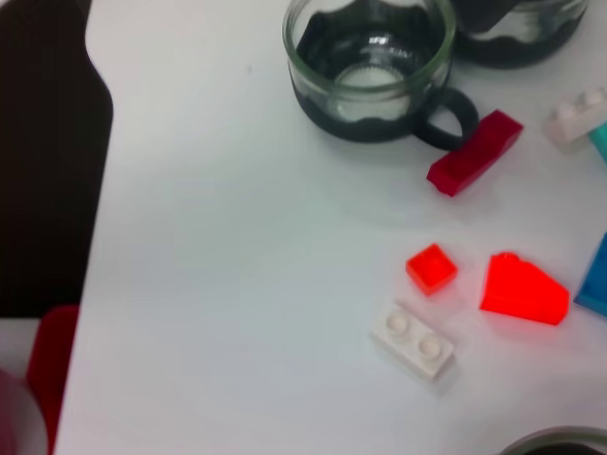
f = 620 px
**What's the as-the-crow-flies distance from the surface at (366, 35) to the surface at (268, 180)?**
8.9 centimetres

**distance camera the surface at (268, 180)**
30.0 centimetres

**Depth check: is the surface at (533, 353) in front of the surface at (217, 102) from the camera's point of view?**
yes

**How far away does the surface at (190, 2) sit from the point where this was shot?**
36.4 centimetres

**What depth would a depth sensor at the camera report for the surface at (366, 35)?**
31.4 centimetres

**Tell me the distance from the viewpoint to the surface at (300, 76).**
28.1 centimetres

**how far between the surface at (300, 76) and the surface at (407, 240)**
8.8 centimetres

